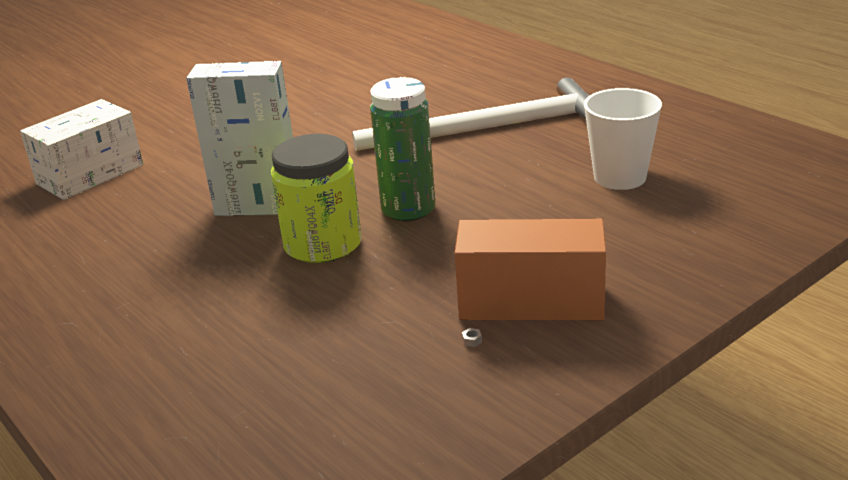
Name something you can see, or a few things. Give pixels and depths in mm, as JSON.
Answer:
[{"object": "hammer", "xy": [499, 115], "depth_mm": 1280}, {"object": "cup", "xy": [621, 138], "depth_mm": 1091}]

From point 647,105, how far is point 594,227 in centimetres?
26.8

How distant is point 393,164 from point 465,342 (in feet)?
0.80

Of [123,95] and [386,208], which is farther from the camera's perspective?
[123,95]

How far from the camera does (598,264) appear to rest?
0.90m

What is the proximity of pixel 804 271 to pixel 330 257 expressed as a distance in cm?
46.9

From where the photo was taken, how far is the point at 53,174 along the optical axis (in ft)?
3.92

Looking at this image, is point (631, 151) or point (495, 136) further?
point (495, 136)

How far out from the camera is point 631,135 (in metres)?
1.09

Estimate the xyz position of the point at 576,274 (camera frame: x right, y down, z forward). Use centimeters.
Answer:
(13.7, 3.1, 90.5)

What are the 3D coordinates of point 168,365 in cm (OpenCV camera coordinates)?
(-23.3, 11.4, 91.7)

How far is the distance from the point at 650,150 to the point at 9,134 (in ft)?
2.84

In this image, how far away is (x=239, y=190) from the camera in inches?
44.40

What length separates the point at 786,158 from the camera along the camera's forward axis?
1170 millimetres

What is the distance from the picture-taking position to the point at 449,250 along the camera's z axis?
41.37 inches

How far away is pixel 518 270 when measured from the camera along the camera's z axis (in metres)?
0.91

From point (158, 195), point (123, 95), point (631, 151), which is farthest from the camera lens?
point (123, 95)

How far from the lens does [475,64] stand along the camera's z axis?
4.867 feet
